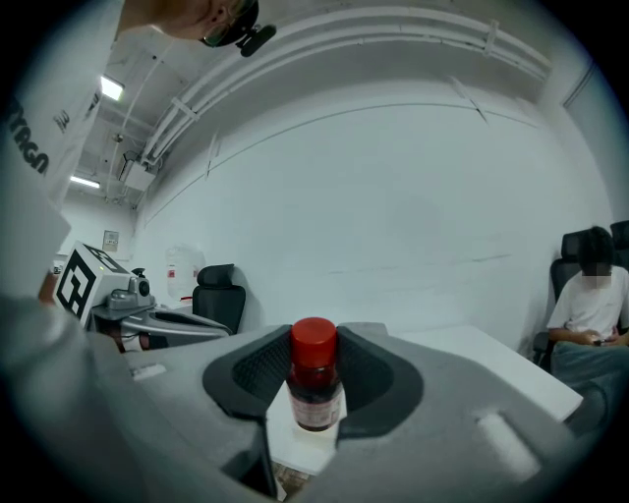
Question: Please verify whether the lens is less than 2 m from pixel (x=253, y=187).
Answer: Yes.

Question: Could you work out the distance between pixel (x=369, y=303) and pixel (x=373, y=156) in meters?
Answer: 0.795 m.

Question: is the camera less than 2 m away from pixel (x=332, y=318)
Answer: Yes.

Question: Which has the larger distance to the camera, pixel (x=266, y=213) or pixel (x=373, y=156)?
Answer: Pixel (x=266, y=213).

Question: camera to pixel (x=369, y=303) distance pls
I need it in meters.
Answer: 0.676 m.

